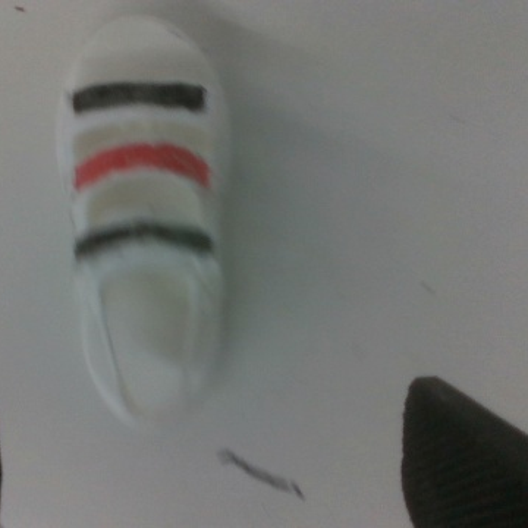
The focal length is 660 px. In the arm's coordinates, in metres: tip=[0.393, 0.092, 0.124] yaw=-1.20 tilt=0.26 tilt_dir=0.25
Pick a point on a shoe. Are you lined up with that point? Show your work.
Shoe: at (145, 233)
Going straight down, the gripper lands at: (187, 330)
Offset right in the image ≈ -0.011 m
Offset up in the image ≈ 0.030 m
Image right, in the arm's axes = (cos(yaw), sin(yaw)) = (cos(-1.20), sin(-1.20)) = (0.362, -0.932)
Image up, in the arm's axes = (-sin(yaw), cos(yaw)) = (0.932, 0.362)
Move = offset right × image right + offset up × image up = -0.011 × (0.362, -0.932) + 0.030 × (0.932, 0.362) = (0.024, 0.021) m
Goal = tip + move = (0.393, 0.092) + (0.024, 0.021) = (0.417, 0.113) m
Length of the move = √(0.024² + 0.021²) = 0.032 m
Lined up (within 0.02 m)? 0.032 ≥ 0.02, so no
